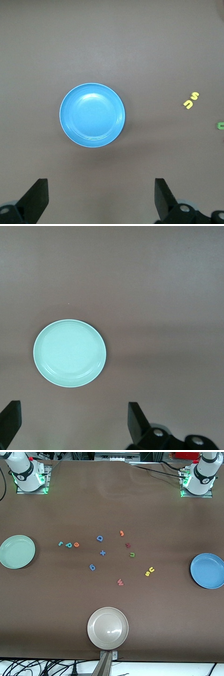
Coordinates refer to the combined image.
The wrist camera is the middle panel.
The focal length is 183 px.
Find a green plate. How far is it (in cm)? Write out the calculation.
Location: (69, 353)
Edges: (33, 353), (106, 353)
Apparent size = 106 - 33 = 73 px
Actual size ~ 19.9 cm
Depth = focal length * actual size / apparent size = 183 * 19.9 / 73 = 49.9 cm
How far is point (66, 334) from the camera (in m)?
0.502
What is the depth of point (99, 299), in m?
0.481
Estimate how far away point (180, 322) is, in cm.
49.9
